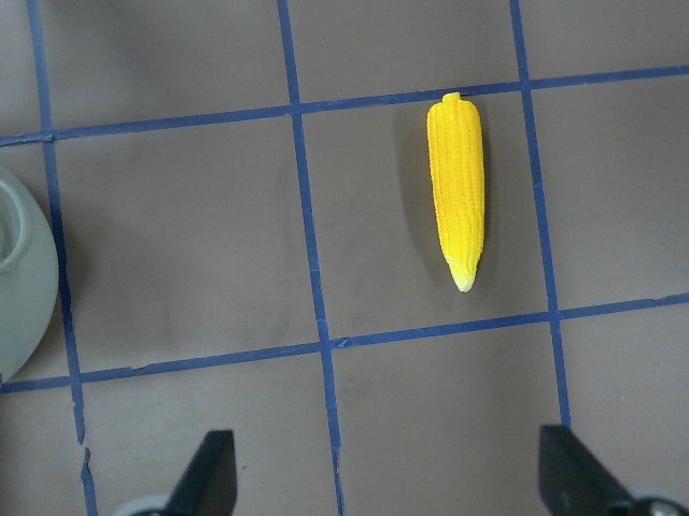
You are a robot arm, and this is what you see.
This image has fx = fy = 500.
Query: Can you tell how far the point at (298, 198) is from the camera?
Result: 49.6 cm
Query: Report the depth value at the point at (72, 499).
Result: 48.6 cm
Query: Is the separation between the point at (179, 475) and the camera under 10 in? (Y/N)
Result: N
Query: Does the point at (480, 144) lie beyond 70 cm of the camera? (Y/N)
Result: N
